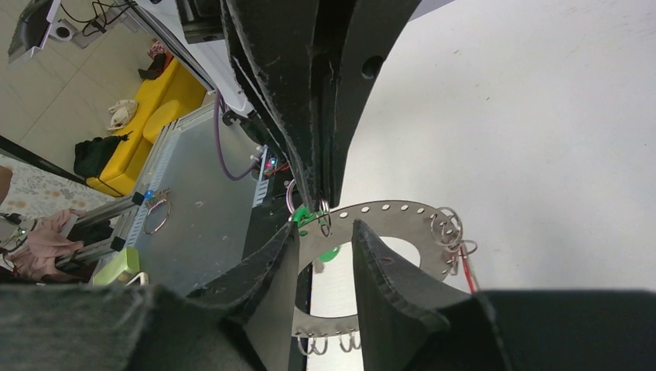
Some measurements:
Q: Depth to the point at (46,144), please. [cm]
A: The point at (46,144) sits about 226.7 centimetres away.
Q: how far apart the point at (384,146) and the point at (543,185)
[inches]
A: Estimated: 8.8 inches.
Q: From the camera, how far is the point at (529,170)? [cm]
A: It's roughly 38.3 centimetres from the lens.
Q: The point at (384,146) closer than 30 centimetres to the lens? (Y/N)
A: N
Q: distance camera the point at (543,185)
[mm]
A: 365 millimetres or so.
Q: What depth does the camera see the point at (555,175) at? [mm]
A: Close to 365 millimetres.
